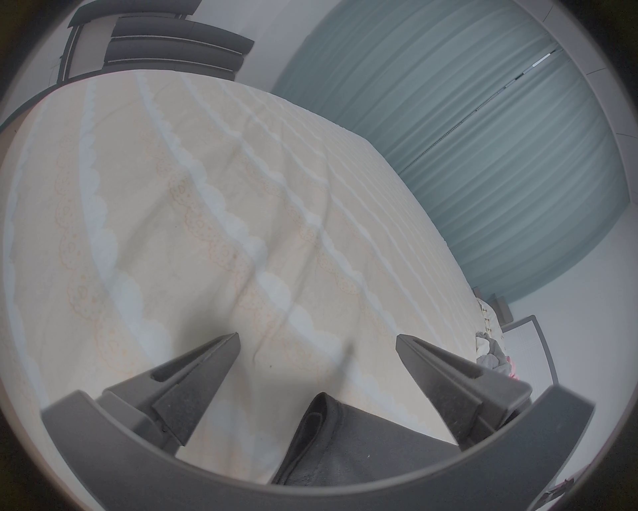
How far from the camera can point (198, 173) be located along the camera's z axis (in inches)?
4.15

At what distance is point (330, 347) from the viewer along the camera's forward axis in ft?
0.38

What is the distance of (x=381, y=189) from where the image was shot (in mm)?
439

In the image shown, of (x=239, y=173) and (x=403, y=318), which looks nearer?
(x=239, y=173)

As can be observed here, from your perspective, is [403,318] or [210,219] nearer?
[210,219]

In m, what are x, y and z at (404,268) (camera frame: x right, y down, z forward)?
(0.141, 0.022, 0.265)

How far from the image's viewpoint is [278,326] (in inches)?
3.90

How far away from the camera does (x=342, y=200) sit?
0.778 feet

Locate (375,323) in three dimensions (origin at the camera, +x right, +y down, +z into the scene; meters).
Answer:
(0.056, 0.066, 0.157)

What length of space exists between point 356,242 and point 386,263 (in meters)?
0.06

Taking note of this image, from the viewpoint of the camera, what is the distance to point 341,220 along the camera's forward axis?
20.4cm

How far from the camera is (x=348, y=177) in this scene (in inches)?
12.15

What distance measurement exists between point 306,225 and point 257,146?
0.12 meters

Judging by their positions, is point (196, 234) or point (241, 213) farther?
point (241, 213)

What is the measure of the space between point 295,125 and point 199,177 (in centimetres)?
28.2

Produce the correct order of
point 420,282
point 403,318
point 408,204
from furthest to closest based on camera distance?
point 408,204, point 420,282, point 403,318

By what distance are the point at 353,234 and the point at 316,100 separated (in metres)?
1.81

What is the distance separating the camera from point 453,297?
442 millimetres

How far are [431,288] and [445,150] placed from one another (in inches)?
52.30

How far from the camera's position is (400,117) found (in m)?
1.06

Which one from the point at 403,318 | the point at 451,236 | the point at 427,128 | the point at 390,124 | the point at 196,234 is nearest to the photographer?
the point at 196,234

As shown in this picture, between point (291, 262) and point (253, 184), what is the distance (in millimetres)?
77

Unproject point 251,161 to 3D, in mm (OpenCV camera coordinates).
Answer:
(-66, -93, 151)
